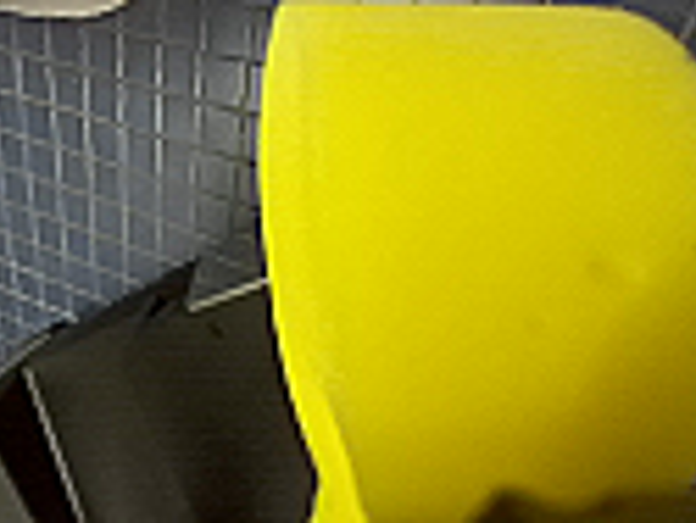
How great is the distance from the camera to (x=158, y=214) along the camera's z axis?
1.982ft

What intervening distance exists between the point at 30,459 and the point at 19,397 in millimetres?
54

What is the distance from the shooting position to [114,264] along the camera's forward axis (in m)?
0.666

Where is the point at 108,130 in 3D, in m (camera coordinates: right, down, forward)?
(-0.286, -0.156, 0.584)

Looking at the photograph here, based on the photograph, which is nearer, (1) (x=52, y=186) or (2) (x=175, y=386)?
(2) (x=175, y=386)

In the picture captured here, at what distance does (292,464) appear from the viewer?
0.911 feet

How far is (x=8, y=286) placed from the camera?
76.6cm

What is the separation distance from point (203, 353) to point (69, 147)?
1.536 feet

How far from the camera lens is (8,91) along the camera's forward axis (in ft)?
2.028

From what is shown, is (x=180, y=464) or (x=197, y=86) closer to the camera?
(x=180, y=464)

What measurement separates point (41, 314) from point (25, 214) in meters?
0.169

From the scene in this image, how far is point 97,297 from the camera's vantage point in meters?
0.704

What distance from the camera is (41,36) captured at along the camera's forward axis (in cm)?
56.9

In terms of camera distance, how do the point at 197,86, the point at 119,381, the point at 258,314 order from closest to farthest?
1. the point at 258,314
2. the point at 119,381
3. the point at 197,86

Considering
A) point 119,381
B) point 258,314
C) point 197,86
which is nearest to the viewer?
point 258,314

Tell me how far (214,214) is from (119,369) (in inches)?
9.55

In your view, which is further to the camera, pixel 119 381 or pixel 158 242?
pixel 158 242

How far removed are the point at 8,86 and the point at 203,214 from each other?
1.001ft

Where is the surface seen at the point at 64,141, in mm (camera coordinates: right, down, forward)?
(-357, -151, 615)

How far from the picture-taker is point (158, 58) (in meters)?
0.527

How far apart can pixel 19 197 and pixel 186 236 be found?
278 millimetres

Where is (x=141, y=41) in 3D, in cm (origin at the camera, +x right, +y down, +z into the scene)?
(-22.2, -23.7, 52.7)

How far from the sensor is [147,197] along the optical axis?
60.2cm
